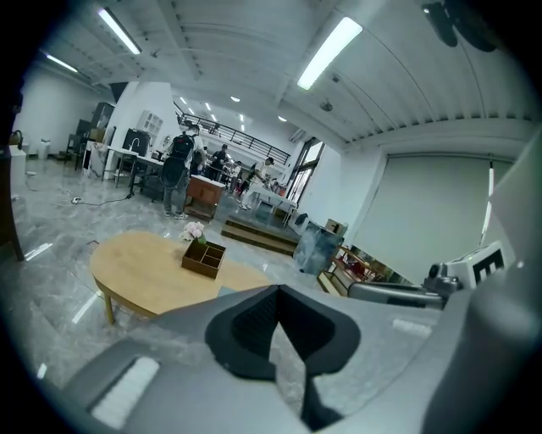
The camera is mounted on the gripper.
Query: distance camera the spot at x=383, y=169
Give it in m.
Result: about 1.690 meters
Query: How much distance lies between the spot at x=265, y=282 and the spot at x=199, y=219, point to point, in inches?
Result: about 78.7 inches
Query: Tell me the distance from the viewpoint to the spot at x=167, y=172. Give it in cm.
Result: about 151.2 centimeters
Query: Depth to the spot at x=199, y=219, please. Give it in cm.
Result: about 218.4 centimeters
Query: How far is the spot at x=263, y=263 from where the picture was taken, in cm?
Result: about 179.8 centimeters
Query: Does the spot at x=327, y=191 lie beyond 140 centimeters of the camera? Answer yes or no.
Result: yes
